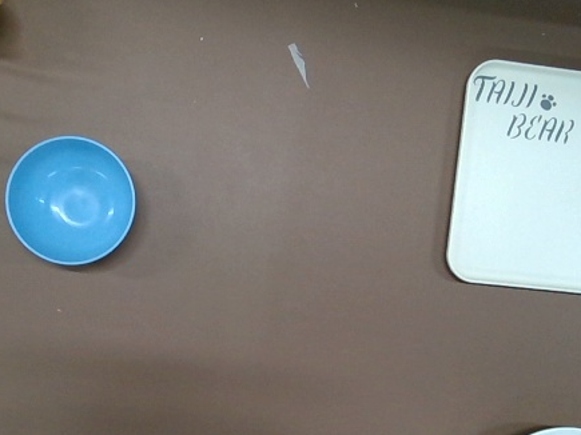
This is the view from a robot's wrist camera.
Input: narrower than 30 cm, the blue bowl at pixel (70, 188)? Answer yes or no.
Output: yes
